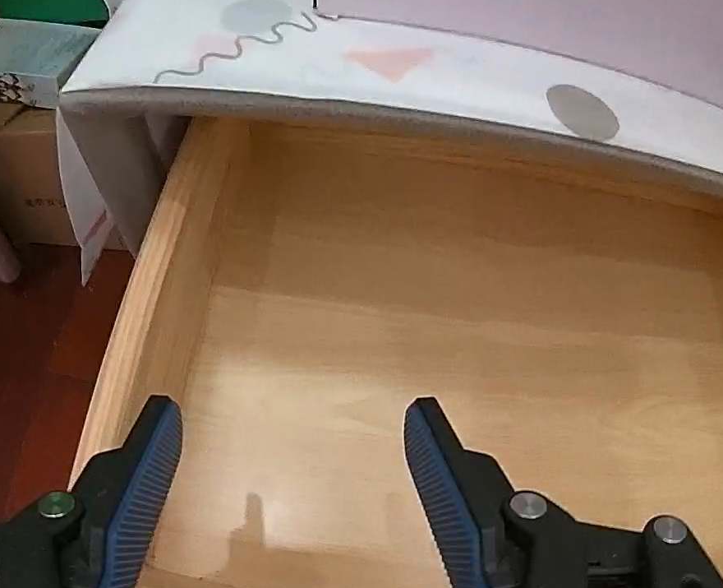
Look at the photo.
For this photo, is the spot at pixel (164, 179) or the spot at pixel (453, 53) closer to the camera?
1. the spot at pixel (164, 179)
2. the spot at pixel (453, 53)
2
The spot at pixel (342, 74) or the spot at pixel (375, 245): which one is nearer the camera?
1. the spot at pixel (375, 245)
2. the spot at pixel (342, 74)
2
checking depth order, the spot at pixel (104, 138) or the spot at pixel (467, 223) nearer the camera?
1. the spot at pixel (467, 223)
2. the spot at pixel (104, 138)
2
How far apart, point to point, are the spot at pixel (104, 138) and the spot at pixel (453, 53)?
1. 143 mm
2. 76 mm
1
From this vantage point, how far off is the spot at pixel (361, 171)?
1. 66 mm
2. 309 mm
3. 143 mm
2
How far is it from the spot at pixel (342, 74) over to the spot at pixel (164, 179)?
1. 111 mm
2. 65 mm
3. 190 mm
1
